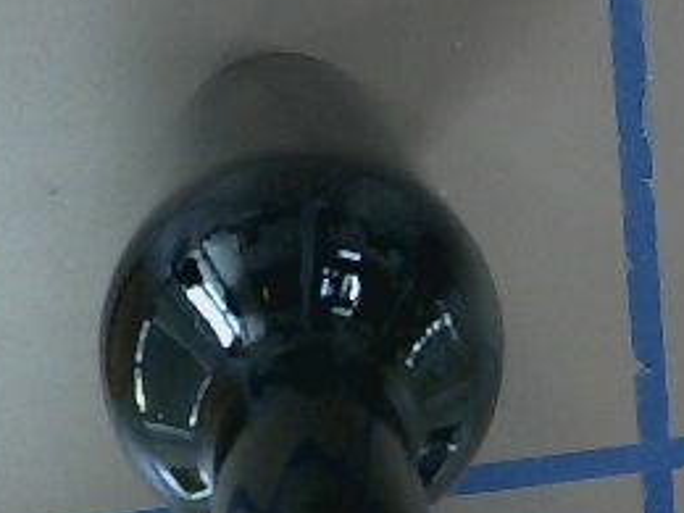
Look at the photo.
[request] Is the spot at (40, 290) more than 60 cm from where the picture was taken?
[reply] No.
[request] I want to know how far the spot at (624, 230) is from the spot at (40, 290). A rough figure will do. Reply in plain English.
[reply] approx 18 cm
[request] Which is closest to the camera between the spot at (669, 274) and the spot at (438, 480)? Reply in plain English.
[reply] The spot at (438, 480) is closer to the camera.
